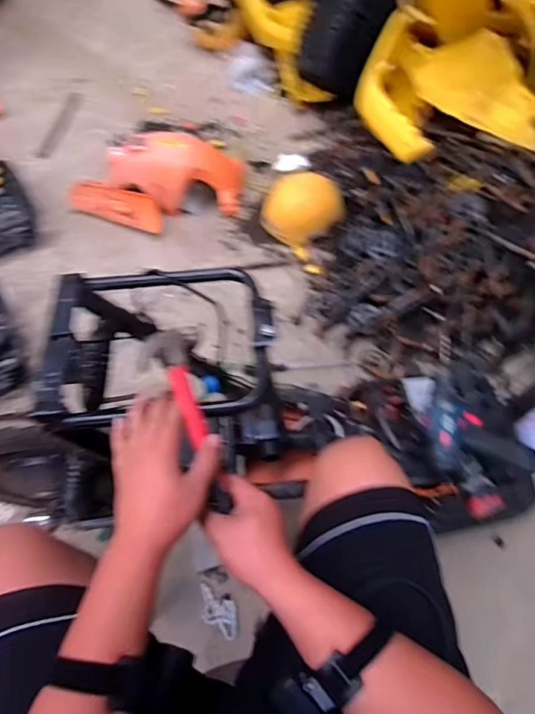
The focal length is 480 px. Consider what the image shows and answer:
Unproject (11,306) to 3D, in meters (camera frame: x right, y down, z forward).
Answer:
(-0.740, -0.146, 1.380)

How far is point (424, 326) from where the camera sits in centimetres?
142.5

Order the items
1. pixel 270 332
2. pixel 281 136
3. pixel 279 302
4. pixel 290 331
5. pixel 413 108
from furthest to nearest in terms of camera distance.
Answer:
pixel 281 136 > pixel 413 108 > pixel 279 302 > pixel 290 331 > pixel 270 332

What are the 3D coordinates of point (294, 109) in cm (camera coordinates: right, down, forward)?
(11.8, -106.2, 205.0)

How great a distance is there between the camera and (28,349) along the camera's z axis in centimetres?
136.4

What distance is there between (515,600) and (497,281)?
807 mm

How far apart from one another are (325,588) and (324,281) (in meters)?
1.13

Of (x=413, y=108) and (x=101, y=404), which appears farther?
(x=413, y=108)

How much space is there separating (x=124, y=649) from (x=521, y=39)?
6.935 ft

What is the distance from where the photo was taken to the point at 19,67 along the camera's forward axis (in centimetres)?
213.4

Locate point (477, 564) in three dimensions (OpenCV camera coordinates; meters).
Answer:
(0.472, 0.465, 1.073)

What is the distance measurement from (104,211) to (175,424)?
1.35 meters

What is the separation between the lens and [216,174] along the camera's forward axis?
5.267 feet

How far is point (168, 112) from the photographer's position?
2082mm

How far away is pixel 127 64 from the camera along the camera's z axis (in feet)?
7.31

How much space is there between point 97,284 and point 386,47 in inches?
57.33

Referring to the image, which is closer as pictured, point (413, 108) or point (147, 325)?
point (147, 325)

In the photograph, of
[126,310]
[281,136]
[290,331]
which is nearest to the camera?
[126,310]

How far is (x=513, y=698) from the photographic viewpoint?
3.149 feet

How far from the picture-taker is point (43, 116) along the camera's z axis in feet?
6.49

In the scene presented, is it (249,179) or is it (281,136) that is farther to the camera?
(281,136)

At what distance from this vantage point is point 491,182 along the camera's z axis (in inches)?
57.85

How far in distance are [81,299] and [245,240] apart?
102.1 centimetres
